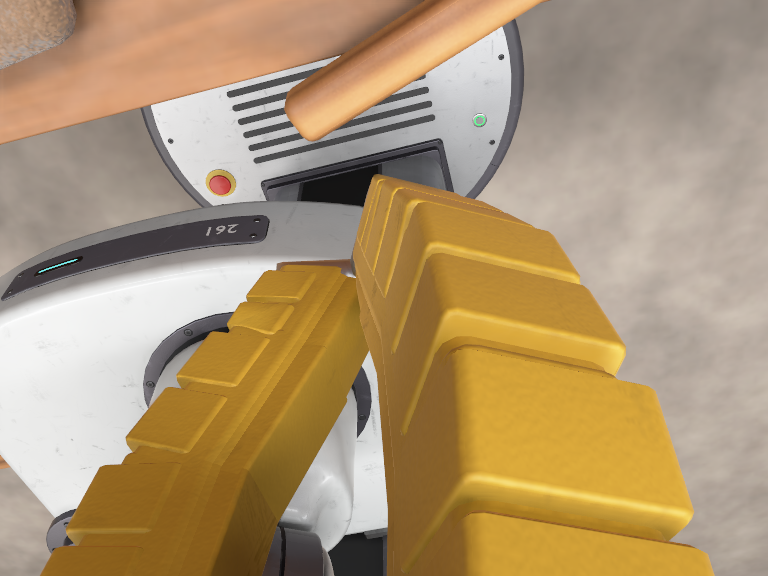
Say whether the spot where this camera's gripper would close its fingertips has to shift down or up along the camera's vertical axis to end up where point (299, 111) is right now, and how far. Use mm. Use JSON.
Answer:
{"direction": "up", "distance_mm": 98}

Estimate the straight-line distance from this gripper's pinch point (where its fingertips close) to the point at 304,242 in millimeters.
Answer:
309

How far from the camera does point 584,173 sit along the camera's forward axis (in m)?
1.42

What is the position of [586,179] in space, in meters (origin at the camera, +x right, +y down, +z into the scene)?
(0.399, -0.214, 1.424)

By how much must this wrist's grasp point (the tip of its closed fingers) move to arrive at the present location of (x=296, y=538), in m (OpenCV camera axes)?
(-0.044, 0.128, 0.224)

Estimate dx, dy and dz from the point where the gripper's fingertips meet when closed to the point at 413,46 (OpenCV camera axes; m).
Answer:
(0.016, -0.127, 0.244)

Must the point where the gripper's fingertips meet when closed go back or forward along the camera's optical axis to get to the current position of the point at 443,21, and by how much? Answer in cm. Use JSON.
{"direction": "forward", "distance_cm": 23.7}

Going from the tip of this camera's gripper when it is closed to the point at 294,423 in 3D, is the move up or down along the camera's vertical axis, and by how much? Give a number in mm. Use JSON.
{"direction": "down", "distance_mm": 22}

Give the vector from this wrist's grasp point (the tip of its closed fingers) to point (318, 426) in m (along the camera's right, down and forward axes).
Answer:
(-0.011, 0.024, -0.022)

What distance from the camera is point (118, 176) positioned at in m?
1.41

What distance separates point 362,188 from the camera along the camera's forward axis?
1057mm

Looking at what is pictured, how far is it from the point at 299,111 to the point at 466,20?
10.3cm

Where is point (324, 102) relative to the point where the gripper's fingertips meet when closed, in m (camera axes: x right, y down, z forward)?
(-0.033, -0.102, 0.262)

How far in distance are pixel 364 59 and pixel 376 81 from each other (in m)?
0.01

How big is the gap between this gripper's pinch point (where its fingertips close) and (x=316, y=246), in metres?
0.30

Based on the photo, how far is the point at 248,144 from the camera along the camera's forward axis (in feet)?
3.62

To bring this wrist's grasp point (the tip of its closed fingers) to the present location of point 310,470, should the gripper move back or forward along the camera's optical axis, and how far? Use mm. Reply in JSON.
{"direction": "forward", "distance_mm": 258}

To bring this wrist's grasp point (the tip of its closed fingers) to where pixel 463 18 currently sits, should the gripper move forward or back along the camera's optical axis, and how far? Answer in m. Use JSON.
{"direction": "forward", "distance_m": 0.236}

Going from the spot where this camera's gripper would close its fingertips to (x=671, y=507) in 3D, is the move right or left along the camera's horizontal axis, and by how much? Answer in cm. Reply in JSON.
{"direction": "right", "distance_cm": 1.9}
